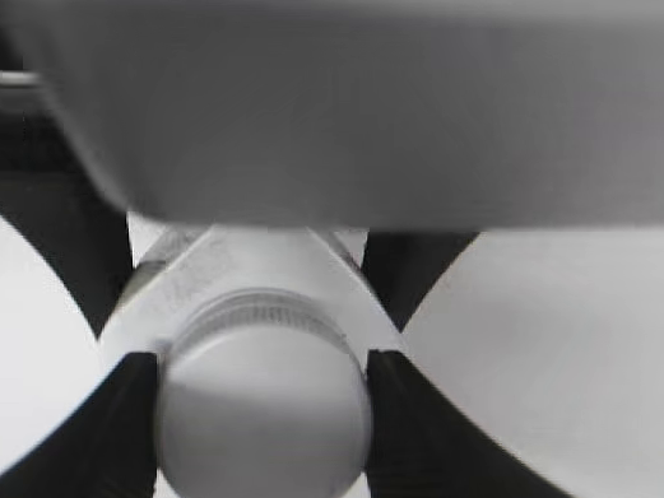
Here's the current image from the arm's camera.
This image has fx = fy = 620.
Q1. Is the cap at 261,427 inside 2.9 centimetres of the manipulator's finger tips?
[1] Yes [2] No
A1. [1]

